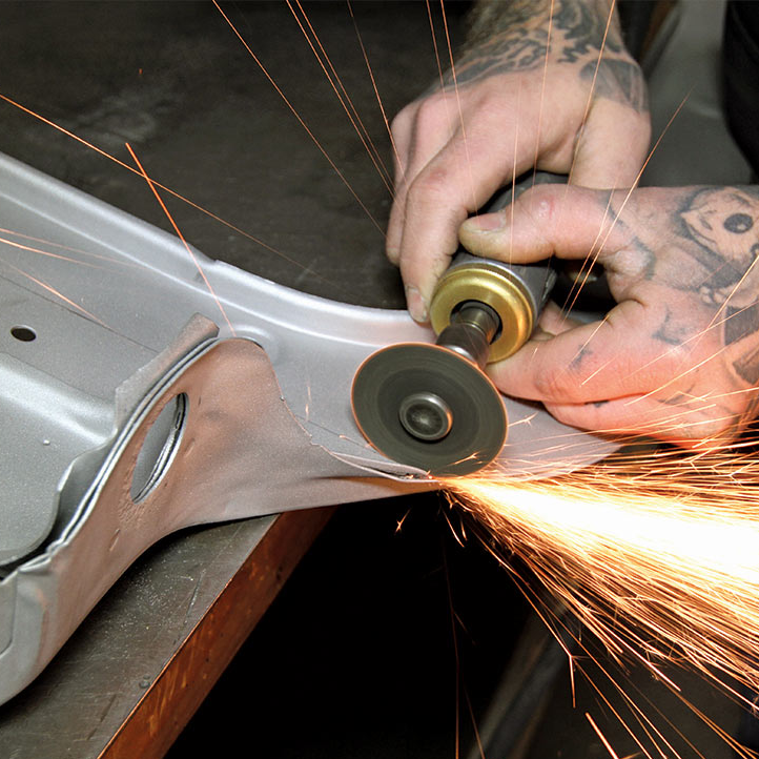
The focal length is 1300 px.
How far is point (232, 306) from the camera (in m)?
0.687
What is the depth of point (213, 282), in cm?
68.5
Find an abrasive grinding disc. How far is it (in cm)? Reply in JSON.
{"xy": [429, 409], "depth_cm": 59.6}
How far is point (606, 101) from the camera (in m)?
0.717
